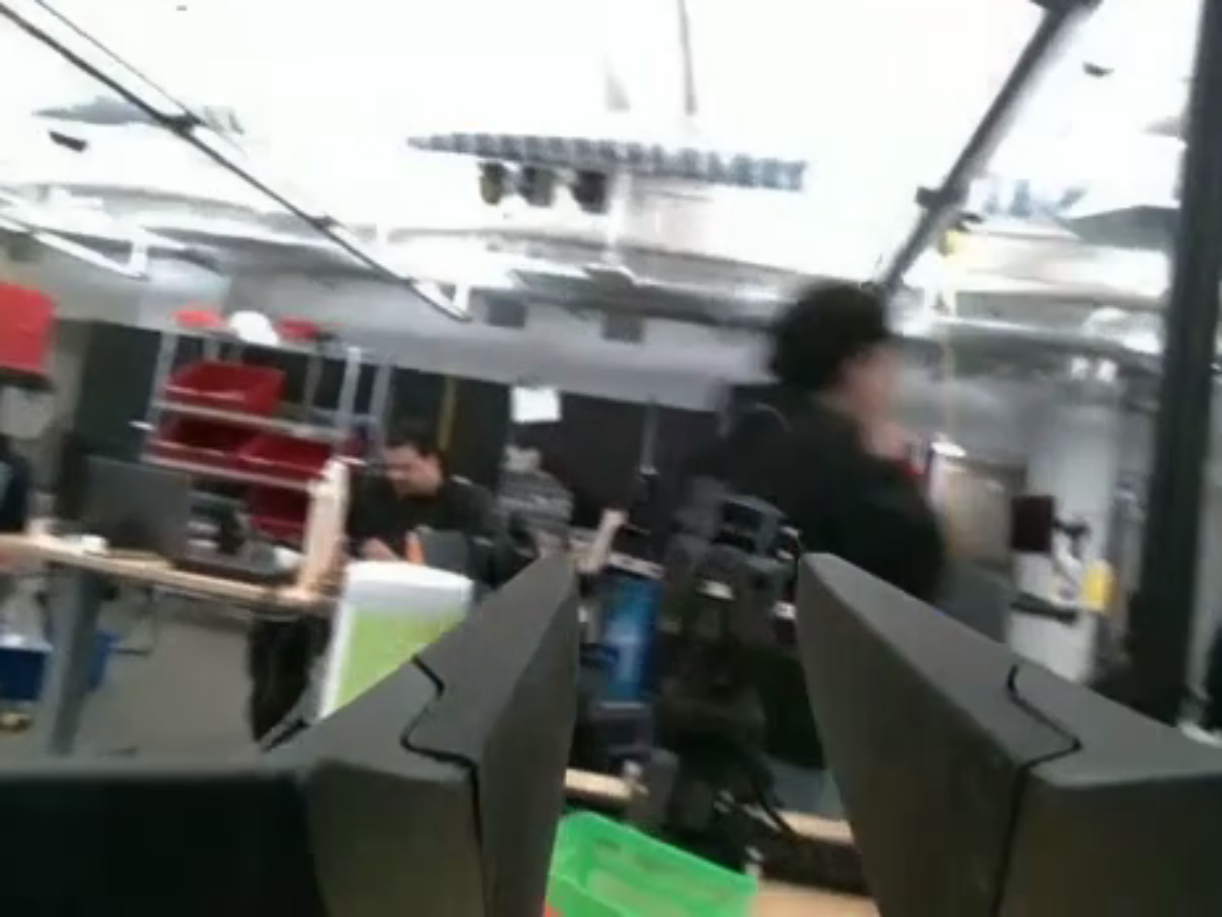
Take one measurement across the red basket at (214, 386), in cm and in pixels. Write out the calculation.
Actual size ≈ 65.7 cm
Edges: (170, 380), (280, 393)
Apparent size = √((280 − 170)² + (393 − 380)²) = 111 px
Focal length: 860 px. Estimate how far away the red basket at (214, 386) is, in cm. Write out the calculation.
Depth = focal length × actual size ÷ apparent size = 860 × 65.7 ÷ 111 = 509.0 cm
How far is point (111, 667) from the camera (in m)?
3.482
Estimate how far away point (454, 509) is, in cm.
292.5
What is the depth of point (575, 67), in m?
3.543
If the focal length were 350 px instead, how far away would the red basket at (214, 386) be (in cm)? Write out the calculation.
Depth = focal length × actual size ÷ apparent size = 350 × 65.7 ÷ 111 = 207.2 cm
